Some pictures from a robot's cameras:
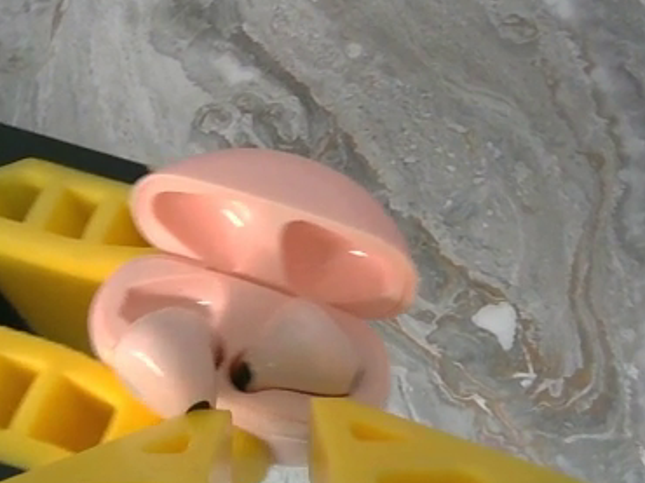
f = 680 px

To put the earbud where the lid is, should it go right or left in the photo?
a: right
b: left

a

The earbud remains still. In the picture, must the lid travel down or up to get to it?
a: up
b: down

b

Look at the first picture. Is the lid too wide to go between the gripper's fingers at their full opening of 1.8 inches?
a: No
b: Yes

a

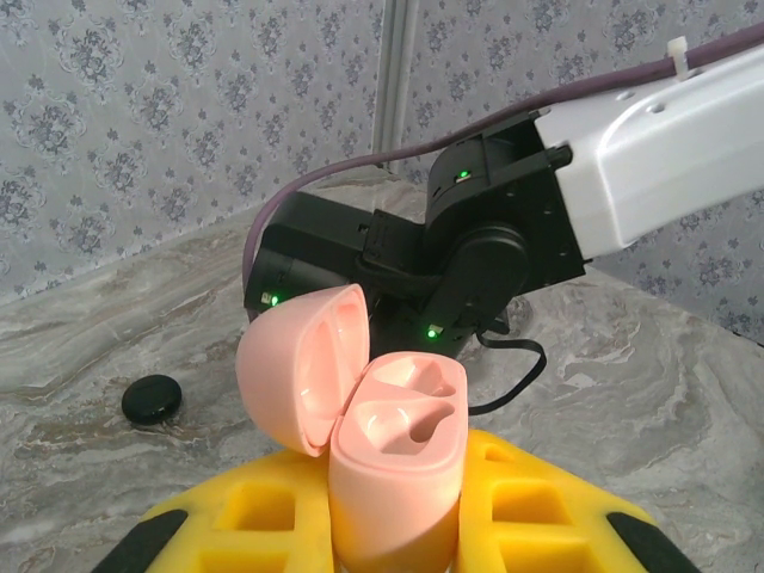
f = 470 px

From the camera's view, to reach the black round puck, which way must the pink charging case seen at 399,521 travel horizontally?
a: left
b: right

a

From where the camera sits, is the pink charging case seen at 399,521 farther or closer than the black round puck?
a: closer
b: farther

a

